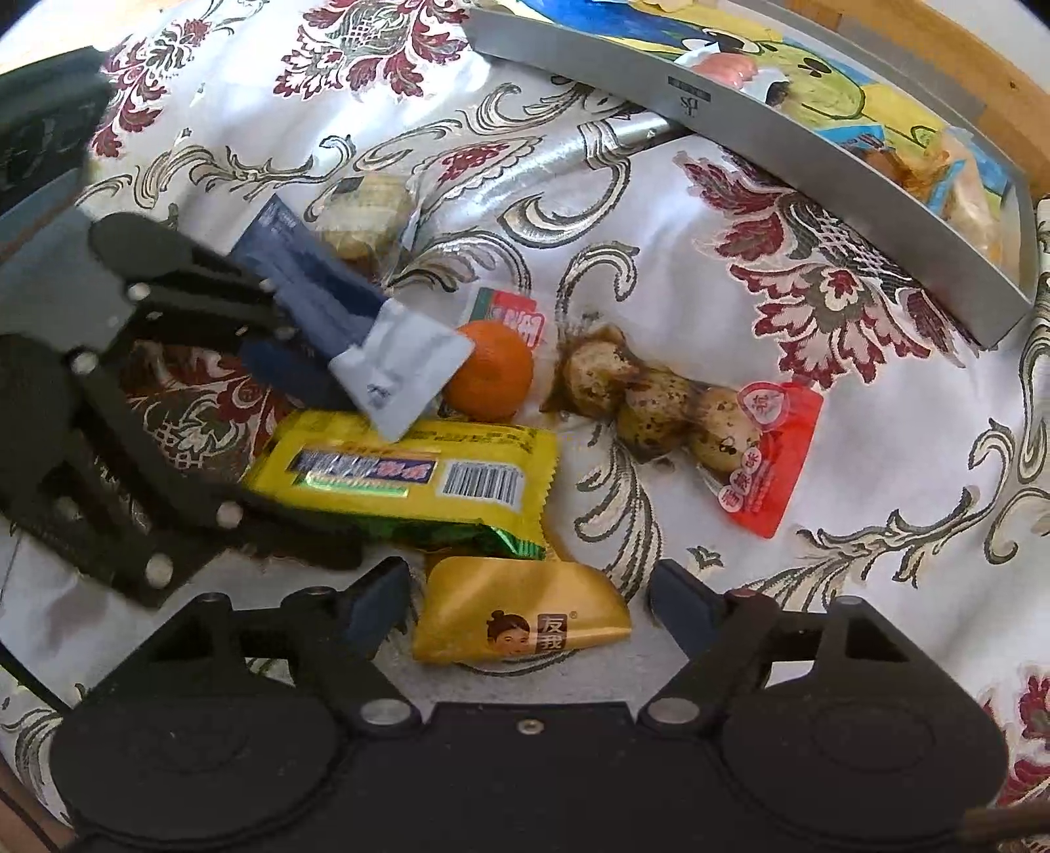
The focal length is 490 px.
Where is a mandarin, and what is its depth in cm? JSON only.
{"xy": [493, 377], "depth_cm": 17.2}
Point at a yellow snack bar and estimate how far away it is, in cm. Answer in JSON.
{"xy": [407, 475], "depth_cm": 15.1}
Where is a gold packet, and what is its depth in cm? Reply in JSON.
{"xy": [518, 621], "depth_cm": 13.1}
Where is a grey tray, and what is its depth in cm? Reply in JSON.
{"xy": [754, 132], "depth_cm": 16.7}
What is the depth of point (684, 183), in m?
0.184
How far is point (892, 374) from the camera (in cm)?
14.6
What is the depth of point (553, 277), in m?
0.192
